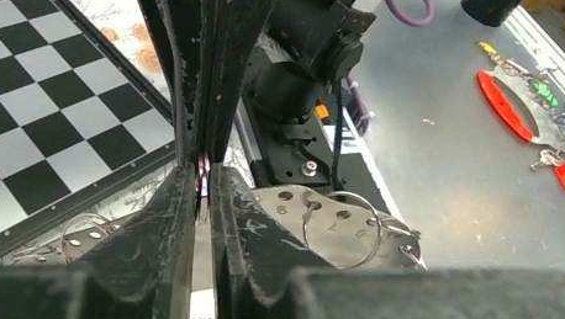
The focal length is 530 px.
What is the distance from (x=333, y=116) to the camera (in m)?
0.564

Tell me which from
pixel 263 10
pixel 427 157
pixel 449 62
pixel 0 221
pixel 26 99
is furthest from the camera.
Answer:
pixel 449 62

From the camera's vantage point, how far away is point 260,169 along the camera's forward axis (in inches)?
18.80

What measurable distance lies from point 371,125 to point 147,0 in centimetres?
43.6

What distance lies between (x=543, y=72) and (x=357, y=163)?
42.2 cm

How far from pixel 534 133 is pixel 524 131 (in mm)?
20

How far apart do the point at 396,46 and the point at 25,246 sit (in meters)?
0.516

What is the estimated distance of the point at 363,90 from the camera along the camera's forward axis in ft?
2.001

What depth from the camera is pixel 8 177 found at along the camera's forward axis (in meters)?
0.355

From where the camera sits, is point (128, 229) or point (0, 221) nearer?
point (128, 229)

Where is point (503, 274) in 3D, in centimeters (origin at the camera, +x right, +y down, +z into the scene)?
(1.4, 0.7, 3.6)

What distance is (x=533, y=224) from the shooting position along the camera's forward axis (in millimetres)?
571

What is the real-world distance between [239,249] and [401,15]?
70.2 cm

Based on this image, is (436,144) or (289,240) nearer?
(289,240)

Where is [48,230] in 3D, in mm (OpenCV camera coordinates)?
(-165, 51, 362)

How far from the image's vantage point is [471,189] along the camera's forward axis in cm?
57.0

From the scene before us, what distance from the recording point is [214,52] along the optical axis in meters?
0.133

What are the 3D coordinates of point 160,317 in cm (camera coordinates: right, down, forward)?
(-1.6, 2.0, 6.9)

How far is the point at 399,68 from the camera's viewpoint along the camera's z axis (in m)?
0.664

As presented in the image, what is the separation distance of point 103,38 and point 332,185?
0.253 meters

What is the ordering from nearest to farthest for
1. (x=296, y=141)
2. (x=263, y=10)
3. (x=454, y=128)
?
(x=263, y=10) < (x=296, y=141) < (x=454, y=128)

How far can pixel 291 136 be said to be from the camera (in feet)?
1.645

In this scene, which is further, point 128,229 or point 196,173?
point 196,173
